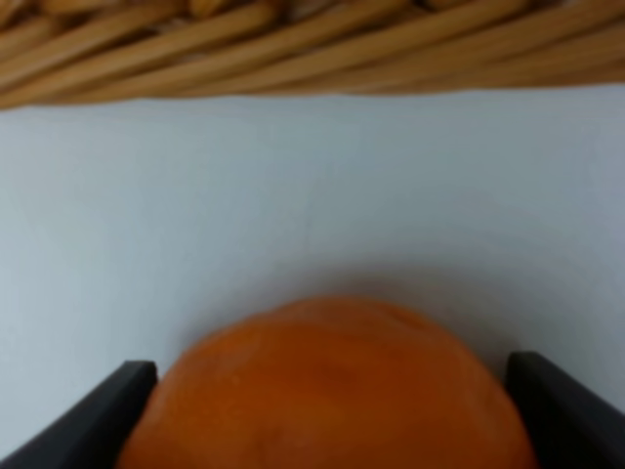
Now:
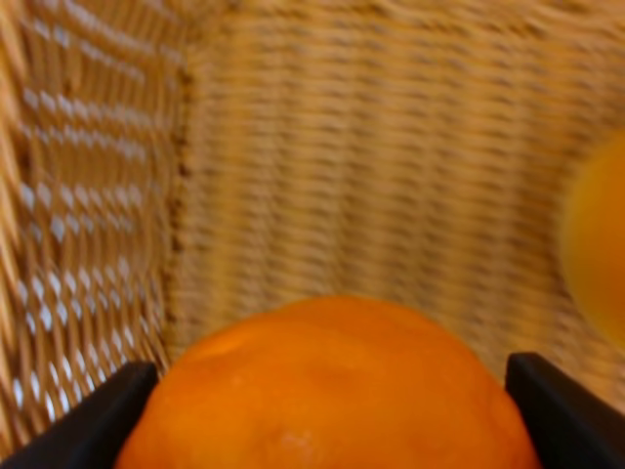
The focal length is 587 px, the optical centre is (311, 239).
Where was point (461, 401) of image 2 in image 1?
moved
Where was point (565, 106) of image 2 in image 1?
out of view
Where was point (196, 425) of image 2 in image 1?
moved
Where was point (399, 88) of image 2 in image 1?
out of view
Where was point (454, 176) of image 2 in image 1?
out of view
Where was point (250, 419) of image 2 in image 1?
moved
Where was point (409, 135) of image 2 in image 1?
out of view
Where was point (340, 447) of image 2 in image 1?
moved
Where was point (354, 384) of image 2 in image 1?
moved
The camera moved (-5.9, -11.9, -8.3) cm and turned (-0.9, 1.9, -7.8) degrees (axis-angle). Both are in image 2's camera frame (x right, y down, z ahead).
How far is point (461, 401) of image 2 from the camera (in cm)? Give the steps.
In image 1: it moved, so can't triangulate
Depth ~ 8.8 cm
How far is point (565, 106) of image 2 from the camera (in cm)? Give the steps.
In image 1: out of view, so can't triangulate
Depth ~ 18.3 cm
